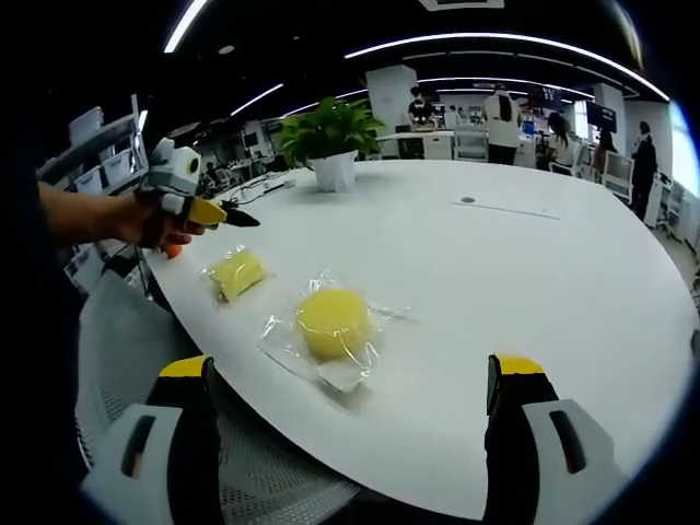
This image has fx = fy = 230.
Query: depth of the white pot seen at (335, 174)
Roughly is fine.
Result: 74 cm
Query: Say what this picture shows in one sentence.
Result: A fisheye gripper-camera view of a white office table with wrapped items, a leafy plant and someone's hand holding a gripper-like device.
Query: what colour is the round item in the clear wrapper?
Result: yellow
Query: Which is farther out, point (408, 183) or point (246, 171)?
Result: point (246, 171)
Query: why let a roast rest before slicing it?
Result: Resting lets the juices settle back into the meat so less runs out when you cut it.
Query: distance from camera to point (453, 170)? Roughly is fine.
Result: 86 cm
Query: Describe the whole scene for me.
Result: A wide fisheye view looks over a big white table in an open office, with two clear-wrapped items and a potted plant on it. A hand on the left holds a gripper-like device, and two jaws stick up at the bottom edge. Several people are standing or sitting in the background under strip lights.
